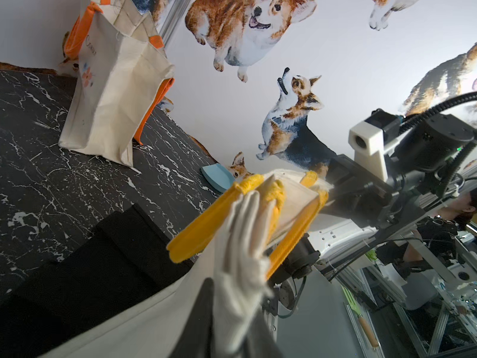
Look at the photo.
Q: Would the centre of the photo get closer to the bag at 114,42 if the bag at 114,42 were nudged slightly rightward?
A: yes
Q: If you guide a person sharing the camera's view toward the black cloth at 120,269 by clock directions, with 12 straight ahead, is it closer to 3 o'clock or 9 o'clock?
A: 9 o'clock
